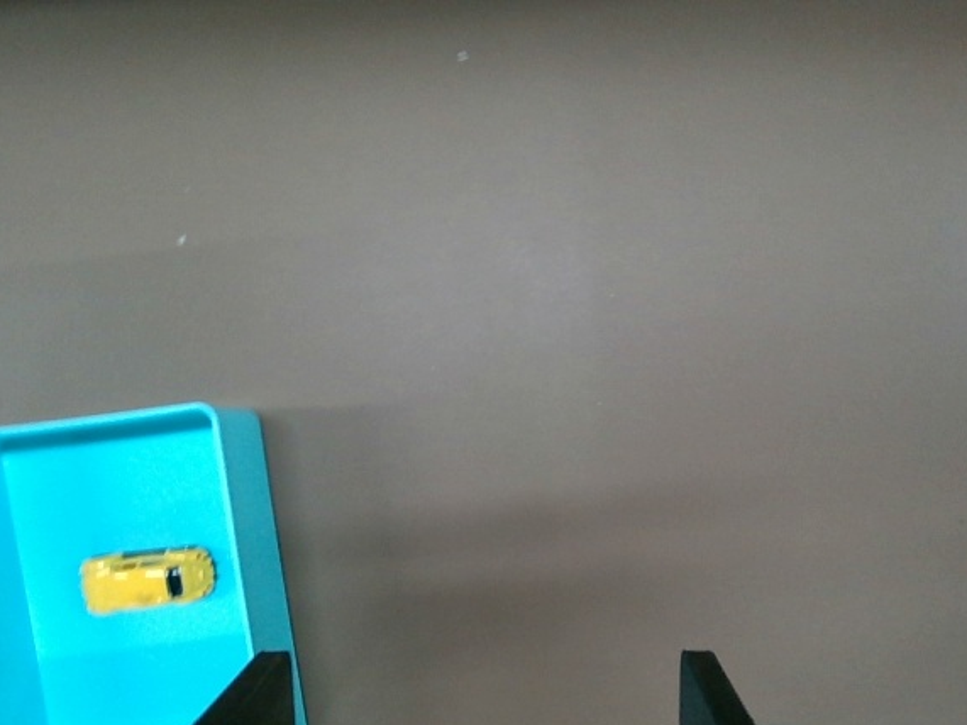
camera range to the yellow car: 21 inches
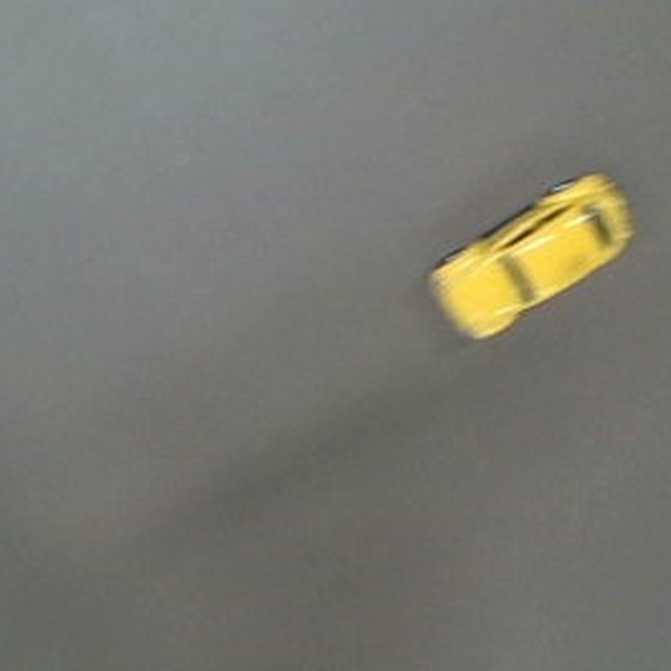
camera range to the yellow car: 20 inches
